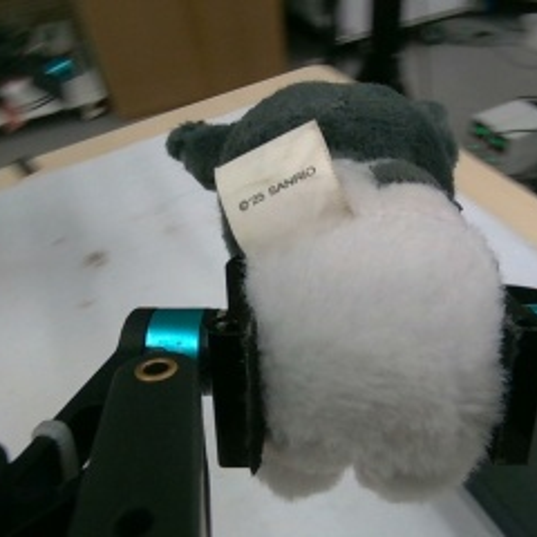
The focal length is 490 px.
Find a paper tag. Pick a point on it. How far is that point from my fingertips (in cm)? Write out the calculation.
Where the fingertips would meet: pixel (344, 296), depth ≈ 11.2 cm
Paper tag: pixel (278, 184), depth ≈ 8.2 cm
Ahead = object depth − fingertip depth = 8.2 − 11.2 = -3.0 cm
Right of the fingertips ≈ -1.3 cm
Down from the fingertips ≈ -2.1 cm
Total distance = √(ahead² + right² + down²) = √((-3.0)² + (-1.3)² + (-2.1)²) = 3.9 cm
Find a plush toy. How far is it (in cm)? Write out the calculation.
Pixel: (374, 289)
Edge pixels: (257, 319), (490, 255)
Size in the image = √((490 − 257)² + (319 − 255)²) = 242 px
Real size ≈ 3.9 cm
Depth = focal length × real size ÷ size in the image = 490 × 3.9 ÷ 242 = 7.9 cm
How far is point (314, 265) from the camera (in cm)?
7.7
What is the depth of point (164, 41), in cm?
188.4
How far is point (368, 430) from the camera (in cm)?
7.8
